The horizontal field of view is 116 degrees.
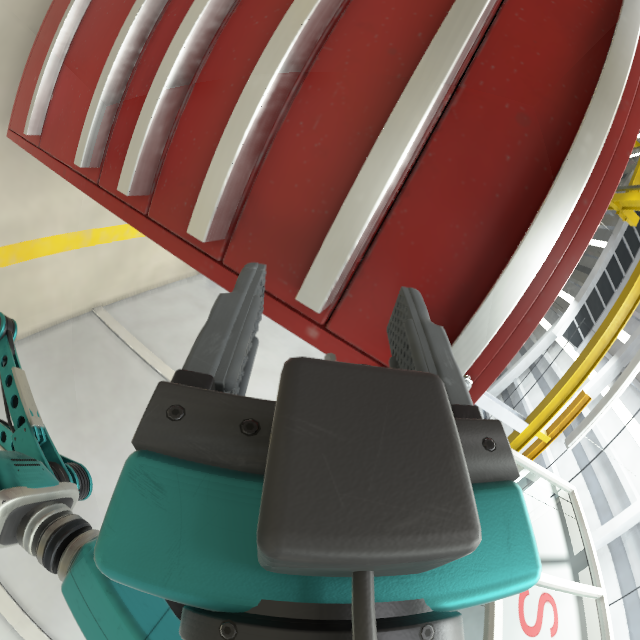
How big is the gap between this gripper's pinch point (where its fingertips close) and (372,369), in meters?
0.10

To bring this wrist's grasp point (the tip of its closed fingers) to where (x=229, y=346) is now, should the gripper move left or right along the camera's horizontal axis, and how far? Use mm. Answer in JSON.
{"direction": "left", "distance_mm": 35}

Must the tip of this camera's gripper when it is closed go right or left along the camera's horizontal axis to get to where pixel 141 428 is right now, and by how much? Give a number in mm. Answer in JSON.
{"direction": "left", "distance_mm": 45}

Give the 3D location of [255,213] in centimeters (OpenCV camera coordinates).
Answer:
(-6.1, -10.0, 28.1)

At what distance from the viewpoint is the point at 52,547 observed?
228 mm

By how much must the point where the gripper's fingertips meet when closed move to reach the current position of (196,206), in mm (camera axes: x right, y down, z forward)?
(-118, -92, 103)

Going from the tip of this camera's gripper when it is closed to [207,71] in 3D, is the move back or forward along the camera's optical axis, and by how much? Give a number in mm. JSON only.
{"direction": "forward", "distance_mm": 88}

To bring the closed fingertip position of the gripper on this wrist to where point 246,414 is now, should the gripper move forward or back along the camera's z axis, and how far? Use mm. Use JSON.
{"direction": "back", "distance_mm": 89}

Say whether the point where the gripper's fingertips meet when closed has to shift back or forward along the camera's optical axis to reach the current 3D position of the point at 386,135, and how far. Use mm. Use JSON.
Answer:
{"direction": "forward", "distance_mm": 37}

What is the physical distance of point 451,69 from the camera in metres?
0.16

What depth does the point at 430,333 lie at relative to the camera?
0.399ft

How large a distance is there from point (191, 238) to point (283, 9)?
265 millimetres

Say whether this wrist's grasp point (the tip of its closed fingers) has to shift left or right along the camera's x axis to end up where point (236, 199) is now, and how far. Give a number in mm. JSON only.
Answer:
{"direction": "left", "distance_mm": 84}

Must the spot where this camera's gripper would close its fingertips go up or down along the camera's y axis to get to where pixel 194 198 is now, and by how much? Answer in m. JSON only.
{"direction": "up", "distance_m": 0.116}

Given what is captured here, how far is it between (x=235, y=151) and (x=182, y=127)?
11.1 centimetres

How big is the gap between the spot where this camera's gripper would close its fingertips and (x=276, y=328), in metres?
1.79

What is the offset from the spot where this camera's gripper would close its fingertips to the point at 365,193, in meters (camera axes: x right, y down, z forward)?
(0.028, -0.080, 0.055)

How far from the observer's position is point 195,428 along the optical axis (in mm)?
63

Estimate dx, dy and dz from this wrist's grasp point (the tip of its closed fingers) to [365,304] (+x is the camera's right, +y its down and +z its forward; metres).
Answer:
(0.035, -0.003, 0.117)

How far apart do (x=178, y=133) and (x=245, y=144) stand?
0.12m
